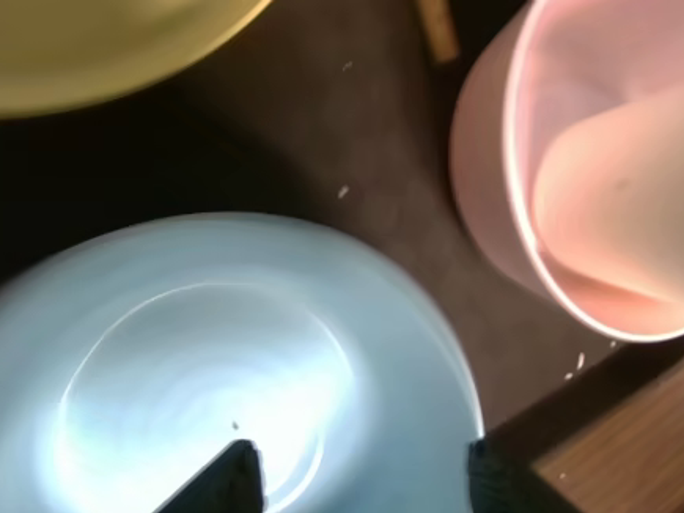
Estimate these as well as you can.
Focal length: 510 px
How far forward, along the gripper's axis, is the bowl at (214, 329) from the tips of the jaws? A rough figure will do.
5 cm along the approach axis.
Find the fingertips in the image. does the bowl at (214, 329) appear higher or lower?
The bowl at (214, 329) is higher in the image.
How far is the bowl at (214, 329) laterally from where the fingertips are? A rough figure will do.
That's 4 cm to the left.
